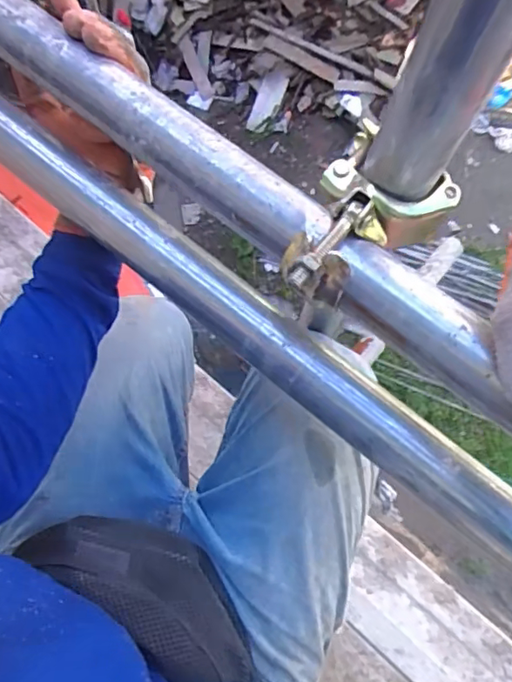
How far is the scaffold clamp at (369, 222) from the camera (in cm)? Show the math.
Opposite edges: (368, 119), (305, 326)
Actual size ≈ 14.1 cm
Size in the image = √((368 − 305)² + (326 − 119)²) = 216 px
Focal length ≈ 550 px
Depth = focal length × actual size / size in the image = 550 × 14.1 / 216 = 35.9 cm
